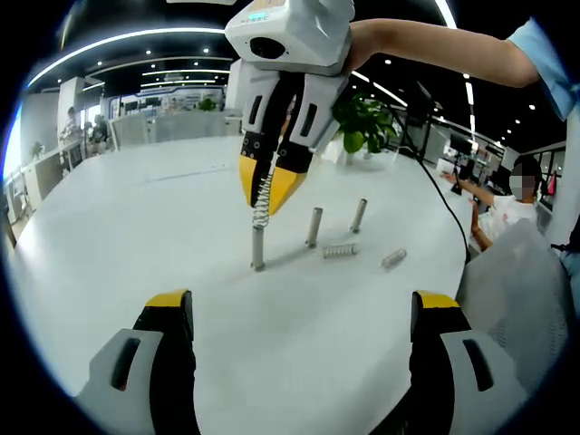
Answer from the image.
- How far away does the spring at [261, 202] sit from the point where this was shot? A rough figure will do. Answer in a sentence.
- The z-distance from the camera to the spring at [261, 202] is 17 centimetres.
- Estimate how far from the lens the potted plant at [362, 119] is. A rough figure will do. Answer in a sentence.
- The scene depth at the potted plant at [362, 119] is 58 centimetres.
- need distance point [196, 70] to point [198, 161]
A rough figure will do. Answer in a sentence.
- The Euclidean distance from point [196, 70] to point [198, 161] measures 547 centimetres.
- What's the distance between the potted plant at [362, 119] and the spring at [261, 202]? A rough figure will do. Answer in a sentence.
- A string stretched from the potted plant at [362, 119] to the spring at [261, 202] would measure 58 centimetres.
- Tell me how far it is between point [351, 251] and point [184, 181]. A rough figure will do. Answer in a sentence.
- The estimated distance from point [184, 181] to point [351, 251] is 39 centimetres.
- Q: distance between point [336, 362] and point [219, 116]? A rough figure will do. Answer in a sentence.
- The vector from point [336, 362] to point [219, 116] has a length of 118 centimetres.
